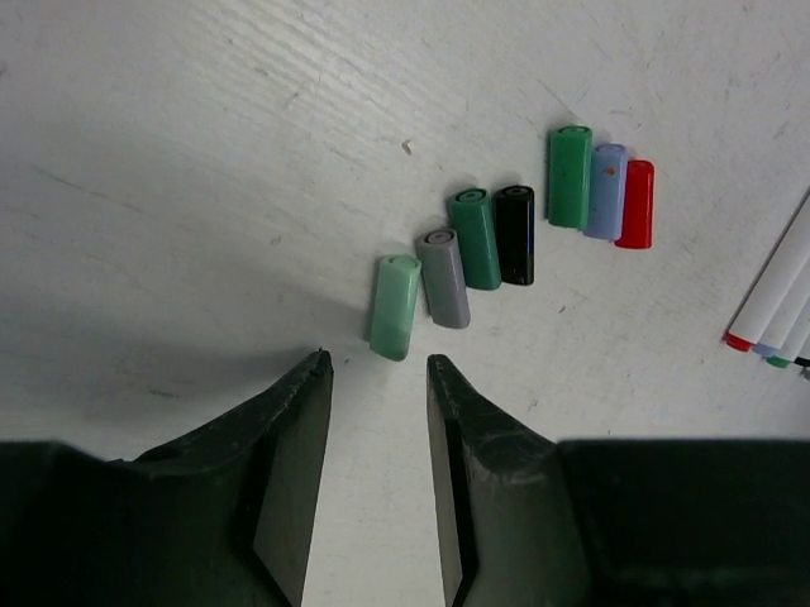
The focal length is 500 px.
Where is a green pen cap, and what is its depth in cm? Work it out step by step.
Position in the image: (471, 208)
Edges: (468, 190), (481, 288)
Apparent size = √((481 - 468)² + (288 - 190)²) = 99 px
True size ≈ 3.0 cm
Depth = focal length × true size / apparent size = 500 × 3.0 / 99 = 15.2 cm
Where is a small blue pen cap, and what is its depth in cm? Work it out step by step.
Position in the image: (609, 161)
Edges: (602, 238), (612, 143)
Apparent size = √((612 - 602)² + (238 - 143)²) = 96 px
True size ≈ 3.1 cm
Depth = focal length × true size / apparent size = 500 × 3.1 / 96 = 16.1 cm
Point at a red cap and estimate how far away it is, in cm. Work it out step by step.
Position in the image: (637, 226)
Edges: (633, 248), (641, 160)
Apparent size = √((641 - 633)² + (248 - 160)²) = 88 px
True size ≈ 3.1 cm
Depth = focal length × true size / apparent size = 500 × 3.1 / 88 = 17.6 cm
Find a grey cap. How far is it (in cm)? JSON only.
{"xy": [437, 247], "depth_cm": 14.4}
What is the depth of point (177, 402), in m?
0.14
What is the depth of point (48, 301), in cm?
11.4
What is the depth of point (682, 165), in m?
0.18
